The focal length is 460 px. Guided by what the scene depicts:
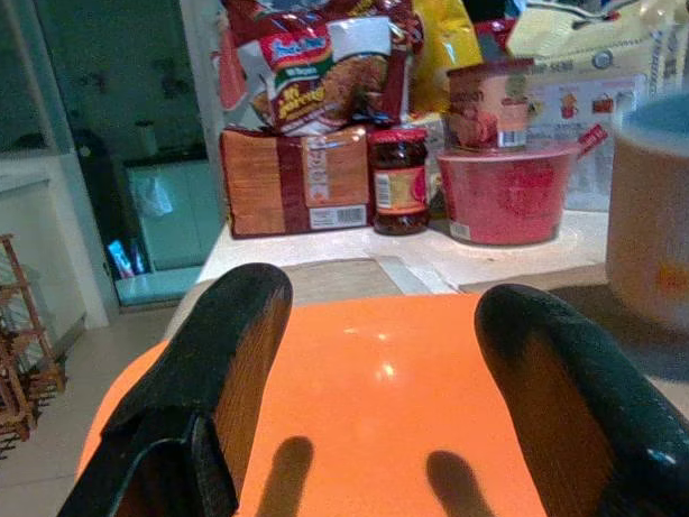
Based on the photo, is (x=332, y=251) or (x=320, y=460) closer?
(x=320, y=460)

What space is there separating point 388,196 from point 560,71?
8.34 inches

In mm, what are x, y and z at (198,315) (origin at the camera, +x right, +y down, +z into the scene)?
(-26, 10, 80)

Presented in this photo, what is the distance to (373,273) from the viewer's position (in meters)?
0.383

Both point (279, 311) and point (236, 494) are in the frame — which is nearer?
point (236, 494)

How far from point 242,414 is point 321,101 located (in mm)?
458

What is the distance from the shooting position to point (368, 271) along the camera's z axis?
0.387 m

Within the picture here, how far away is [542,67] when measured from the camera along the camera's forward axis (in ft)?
1.519

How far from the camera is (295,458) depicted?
0.180 metres

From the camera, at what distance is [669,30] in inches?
16.00

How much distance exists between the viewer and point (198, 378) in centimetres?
6.4

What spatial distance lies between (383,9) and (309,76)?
10.0 centimetres

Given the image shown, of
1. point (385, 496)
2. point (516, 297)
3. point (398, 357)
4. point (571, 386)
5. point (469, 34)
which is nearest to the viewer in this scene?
point (571, 386)

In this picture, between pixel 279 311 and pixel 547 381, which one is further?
pixel 279 311

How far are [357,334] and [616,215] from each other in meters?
0.145

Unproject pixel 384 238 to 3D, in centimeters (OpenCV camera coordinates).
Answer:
(4.2, -2.1, 48.7)

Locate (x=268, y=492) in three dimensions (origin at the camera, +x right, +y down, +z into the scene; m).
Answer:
(-0.027, 0.085, 0.163)

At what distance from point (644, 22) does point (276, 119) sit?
1.193 ft

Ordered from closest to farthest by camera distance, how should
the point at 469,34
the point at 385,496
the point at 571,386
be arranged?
1. the point at 571,386
2. the point at 385,496
3. the point at 469,34

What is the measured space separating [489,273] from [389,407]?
19.3cm

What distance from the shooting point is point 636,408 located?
60mm

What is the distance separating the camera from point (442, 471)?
0.548 feet

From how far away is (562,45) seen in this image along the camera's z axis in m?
0.464
